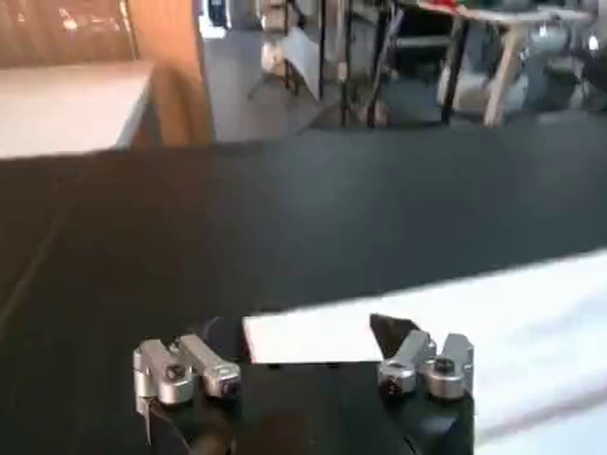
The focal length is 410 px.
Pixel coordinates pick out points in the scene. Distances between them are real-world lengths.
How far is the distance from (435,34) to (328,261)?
4.125 m

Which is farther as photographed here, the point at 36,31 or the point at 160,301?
the point at 36,31

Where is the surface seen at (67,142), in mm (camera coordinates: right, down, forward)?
(-376, -135, 623)

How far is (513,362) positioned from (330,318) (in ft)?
0.433

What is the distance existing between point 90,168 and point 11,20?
0.850 meters

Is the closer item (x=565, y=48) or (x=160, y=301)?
(x=160, y=301)

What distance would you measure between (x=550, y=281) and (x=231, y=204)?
324 mm

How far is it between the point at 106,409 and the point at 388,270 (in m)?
0.255

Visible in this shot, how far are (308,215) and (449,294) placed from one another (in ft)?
0.565

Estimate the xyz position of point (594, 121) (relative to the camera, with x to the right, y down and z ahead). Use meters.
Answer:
(0.463, -0.169, 0.678)

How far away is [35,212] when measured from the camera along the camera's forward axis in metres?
0.454

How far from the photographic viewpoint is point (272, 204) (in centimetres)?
47.3

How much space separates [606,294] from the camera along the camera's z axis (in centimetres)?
35.1

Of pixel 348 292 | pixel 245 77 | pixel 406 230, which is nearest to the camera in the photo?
pixel 348 292

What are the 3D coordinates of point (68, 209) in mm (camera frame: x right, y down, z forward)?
(-274, -21, 457)

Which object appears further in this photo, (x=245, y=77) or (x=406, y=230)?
(x=245, y=77)

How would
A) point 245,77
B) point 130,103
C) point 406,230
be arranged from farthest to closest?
point 245,77, point 130,103, point 406,230

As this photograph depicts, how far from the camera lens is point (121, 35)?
1071 mm

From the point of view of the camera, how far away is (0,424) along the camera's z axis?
250mm

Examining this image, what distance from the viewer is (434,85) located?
3.629m

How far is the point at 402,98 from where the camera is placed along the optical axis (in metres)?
3.371

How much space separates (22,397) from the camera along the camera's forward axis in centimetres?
26.7

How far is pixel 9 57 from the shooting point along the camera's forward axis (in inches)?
42.65
